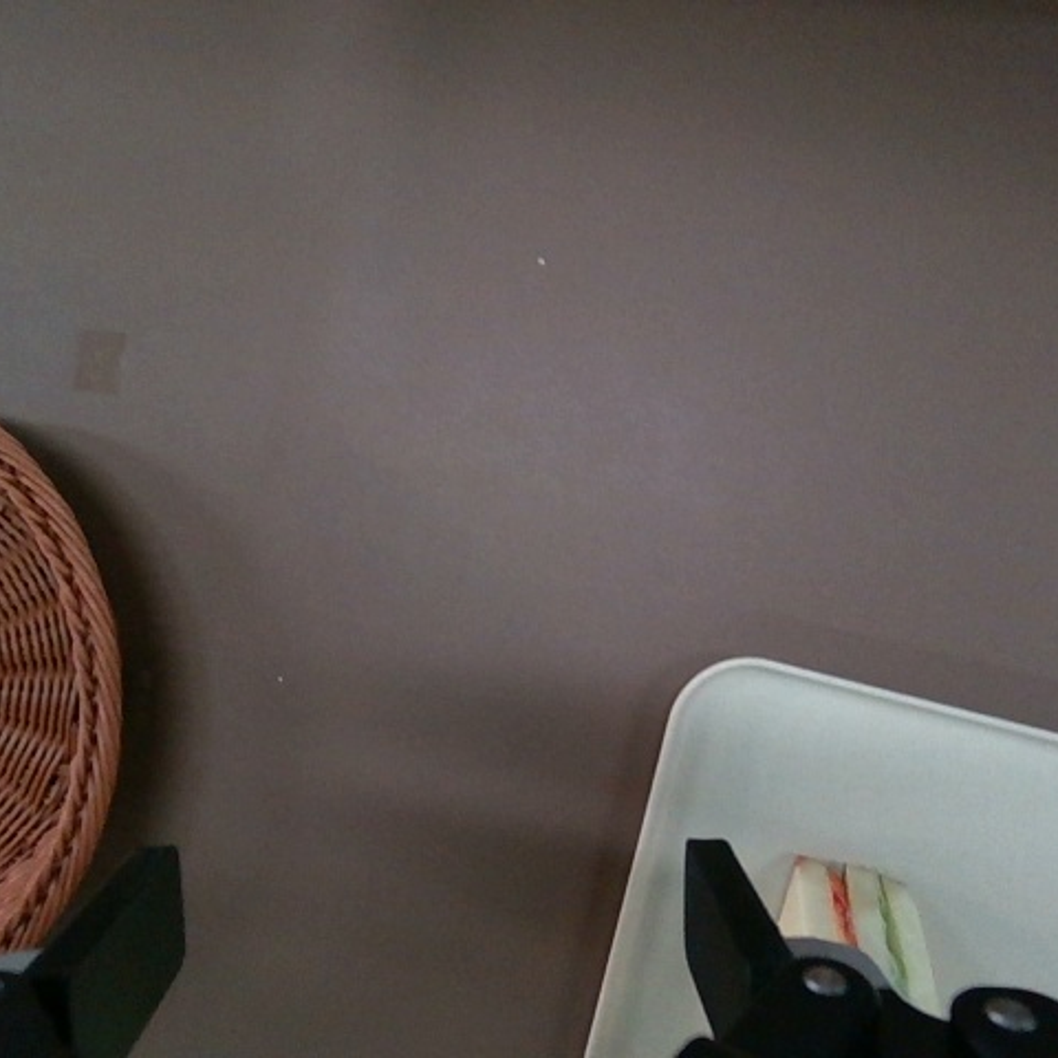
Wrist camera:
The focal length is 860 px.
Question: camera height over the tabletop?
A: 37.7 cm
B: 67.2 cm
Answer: A

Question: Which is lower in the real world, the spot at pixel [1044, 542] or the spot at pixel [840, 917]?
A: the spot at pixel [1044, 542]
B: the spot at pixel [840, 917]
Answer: A

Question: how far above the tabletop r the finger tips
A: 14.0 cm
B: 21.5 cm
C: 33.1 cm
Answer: B

